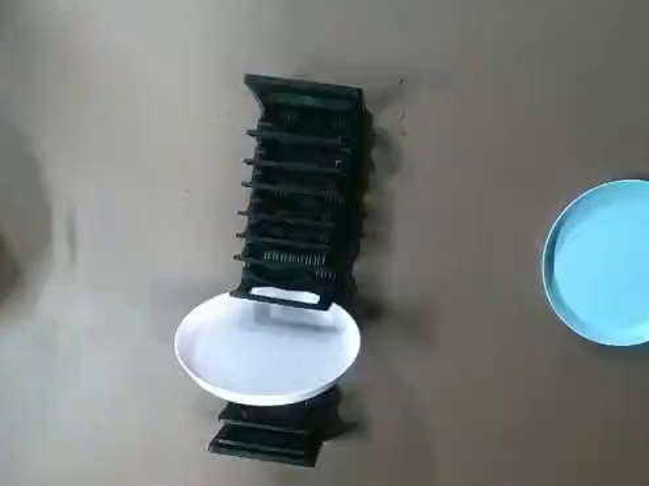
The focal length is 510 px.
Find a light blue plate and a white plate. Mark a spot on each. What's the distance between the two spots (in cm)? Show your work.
Light blue plate: pixel (627, 249), depth ≈ 57.5 cm
White plate: pixel (252, 353), depth ≈ 52.4 cm
Gap in the image plane ≈ 42.9 cm
Depth gap = 57.5 - 52.4 = 5.1 cm
Straight-line distance = √(gap in the image plane² + depth gap²) = √(42.9² + 5.1²) = 43.2 cm
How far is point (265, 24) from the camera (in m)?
0.562
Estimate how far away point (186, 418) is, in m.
0.630
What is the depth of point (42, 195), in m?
0.600
